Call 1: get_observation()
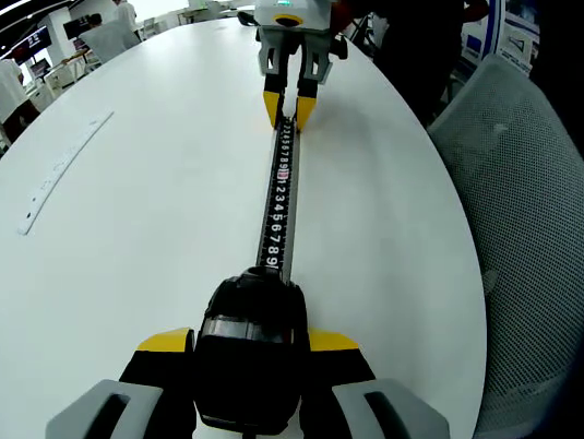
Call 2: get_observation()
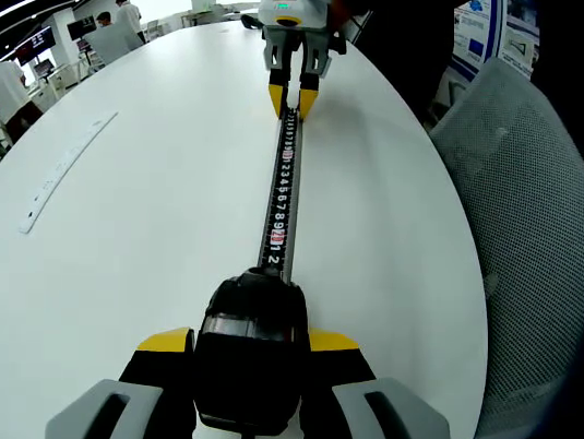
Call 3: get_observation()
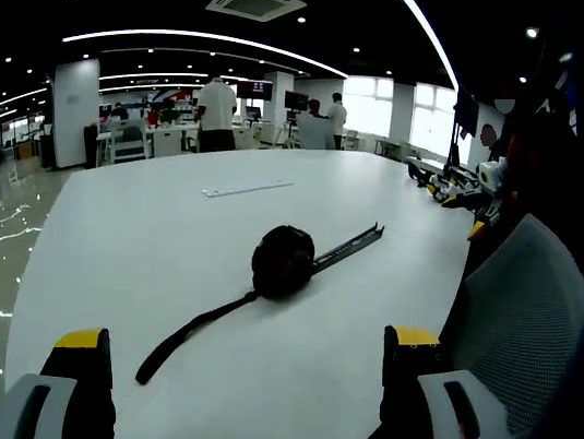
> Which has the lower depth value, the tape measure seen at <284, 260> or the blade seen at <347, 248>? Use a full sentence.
The nearer to the camera, of the tape measure seen at <284, 260> and the blade seen at <347, 248>, is the tape measure.
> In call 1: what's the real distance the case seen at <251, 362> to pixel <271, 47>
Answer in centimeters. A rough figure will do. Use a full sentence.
Taking depth into account, the case seen at <251, 362> and pixel <271, 47> are 30 centimetres apart.
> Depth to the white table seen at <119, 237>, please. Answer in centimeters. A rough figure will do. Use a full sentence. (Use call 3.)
The depth at the white table seen at <119, 237> is 34 centimetres.
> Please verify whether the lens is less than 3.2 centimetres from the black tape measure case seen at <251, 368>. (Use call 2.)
No.
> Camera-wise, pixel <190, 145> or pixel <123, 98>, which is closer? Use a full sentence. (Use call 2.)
Comparing pixel <190, 145> with pixel <123, 98>, the nearer to the camera is pixel <190, 145>.
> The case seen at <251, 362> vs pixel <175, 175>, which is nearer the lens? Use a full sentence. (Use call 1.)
Of pixel <175, 175> and the case seen at <251, 362>, the one nearer the lens is the case seen at <251, 362>.
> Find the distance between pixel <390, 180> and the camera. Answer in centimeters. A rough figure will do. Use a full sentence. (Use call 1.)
The estimated depth of pixel <390, 180> from the camera is 24 centimetres.
